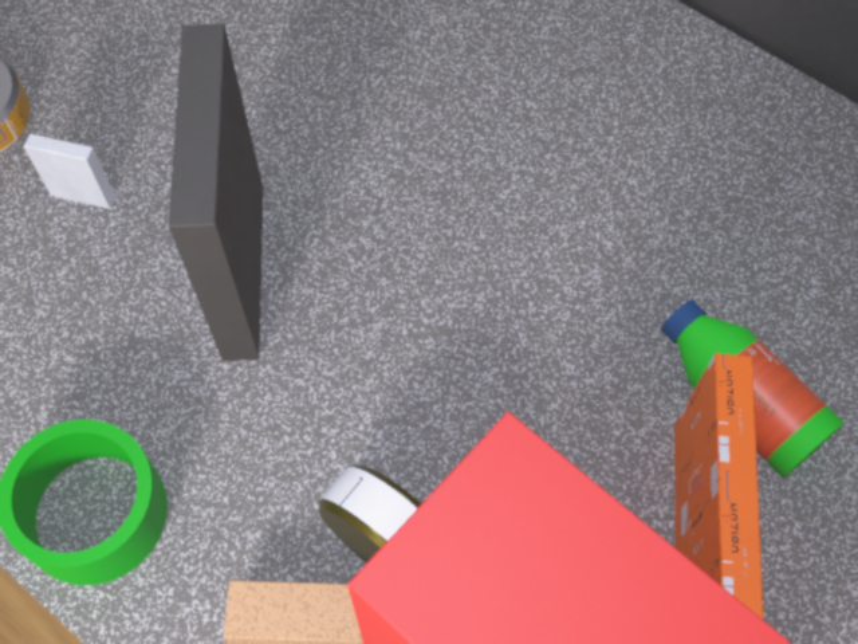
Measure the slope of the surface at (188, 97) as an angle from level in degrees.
~0°
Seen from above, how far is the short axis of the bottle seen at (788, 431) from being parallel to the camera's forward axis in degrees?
~51°
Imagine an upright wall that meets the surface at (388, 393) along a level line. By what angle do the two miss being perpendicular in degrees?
~0°
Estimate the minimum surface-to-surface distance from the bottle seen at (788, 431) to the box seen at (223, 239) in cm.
~27 centimetres
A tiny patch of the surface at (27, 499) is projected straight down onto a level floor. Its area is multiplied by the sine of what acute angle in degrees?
~0°
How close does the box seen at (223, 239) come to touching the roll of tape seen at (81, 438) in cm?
~8 centimetres
